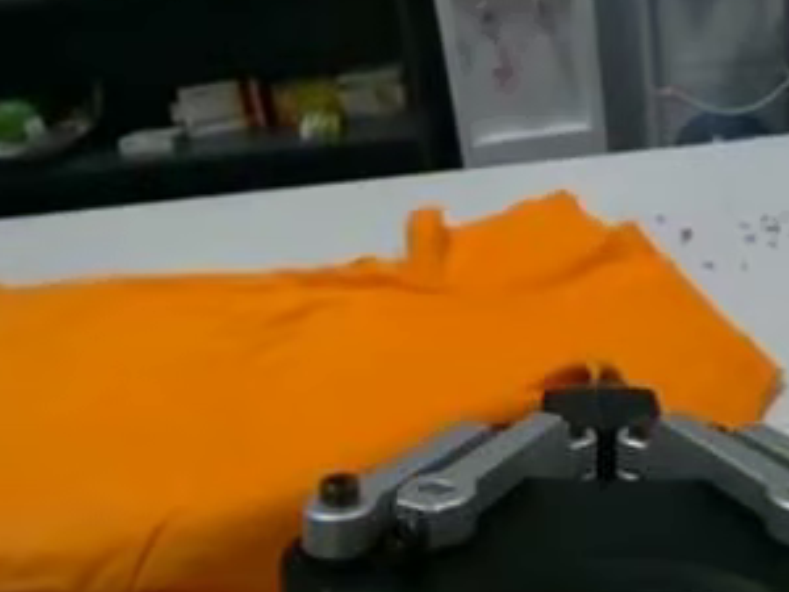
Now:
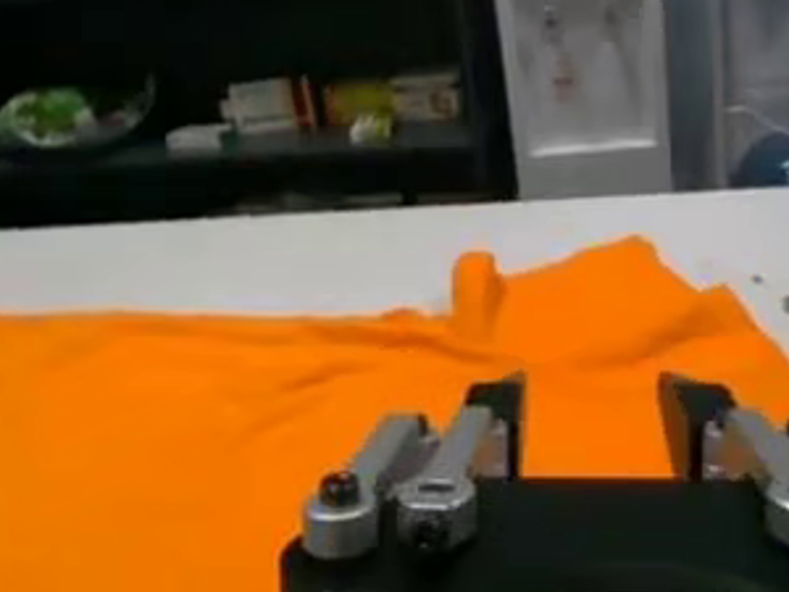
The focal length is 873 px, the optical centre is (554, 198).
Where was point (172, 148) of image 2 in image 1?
[125, 153]
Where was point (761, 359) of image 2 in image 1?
[662, 278]
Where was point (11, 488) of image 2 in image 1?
[47, 412]
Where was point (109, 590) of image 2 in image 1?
[144, 472]
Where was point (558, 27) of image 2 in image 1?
[495, 21]
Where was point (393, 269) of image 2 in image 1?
[354, 229]
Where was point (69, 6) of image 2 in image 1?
[13, 19]
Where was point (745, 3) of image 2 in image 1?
out of view
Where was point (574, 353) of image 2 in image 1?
[510, 282]
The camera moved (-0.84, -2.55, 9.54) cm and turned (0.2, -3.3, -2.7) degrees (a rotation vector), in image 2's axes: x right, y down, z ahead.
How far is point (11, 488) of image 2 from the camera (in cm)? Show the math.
In image 1: (47, 412)
Lens distortion: small
With the camera's turn undone = (47, 412) rotated by (-0.2, 3.3, 2.7) degrees = (103, 386)
Disparity in y = 386 - 488 = -102 px
Pixels from centre = 386 - 198 = 188 px
Depth = (focal length * move down - pixels from centre * move ahead) / disparity = (873 * (-2.55) - 188 * 9.54) / (-102) = (-2226.15 - 1793.52) / (-102) = -4019.67 / (-102) = 39.4 cm
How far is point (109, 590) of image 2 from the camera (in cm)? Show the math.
In image 1: (144, 472)
Lens distortion: small
With the camera's turn undone = (144, 472) rotated by (-0.2, 3.3, 2.7) degrees = (191, 450)
Disparity in y = 450 - 590 = -140 px
Pixels from centre = 450 - 198 = 252 px
Depth = (focal length * move down - pixels from centre * move ahead) / disparity = (873 * (-2.55) - 252 * 9.54) / (-140) = (-2226.15 - 2404.08) / (-140) = -4630.23 / (-140) = 33.1 cm
